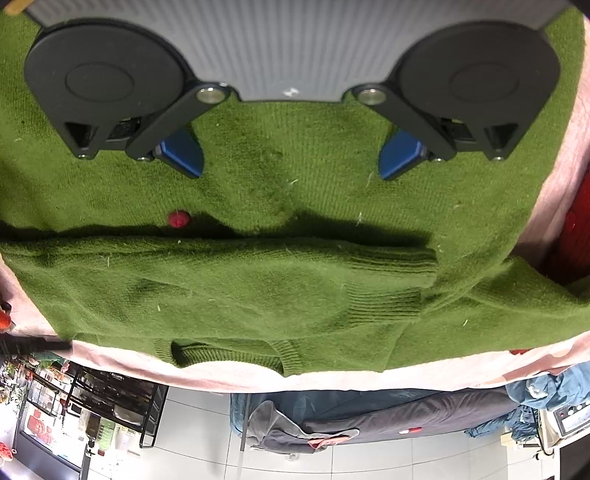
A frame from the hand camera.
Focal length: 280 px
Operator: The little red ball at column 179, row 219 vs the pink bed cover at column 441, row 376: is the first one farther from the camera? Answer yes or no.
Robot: no
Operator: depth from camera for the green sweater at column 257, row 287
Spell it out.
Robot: seventeen centimetres
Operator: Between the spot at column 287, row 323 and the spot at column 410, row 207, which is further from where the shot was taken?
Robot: the spot at column 287, row 323
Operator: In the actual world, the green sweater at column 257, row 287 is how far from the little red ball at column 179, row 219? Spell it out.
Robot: seven centimetres
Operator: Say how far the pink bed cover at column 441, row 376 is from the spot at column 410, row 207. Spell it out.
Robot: forty-one centimetres
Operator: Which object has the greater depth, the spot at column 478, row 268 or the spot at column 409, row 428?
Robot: the spot at column 409, row 428
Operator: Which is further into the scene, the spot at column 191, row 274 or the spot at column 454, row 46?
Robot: the spot at column 191, row 274
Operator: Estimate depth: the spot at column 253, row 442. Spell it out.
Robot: seventy-eight centimetres
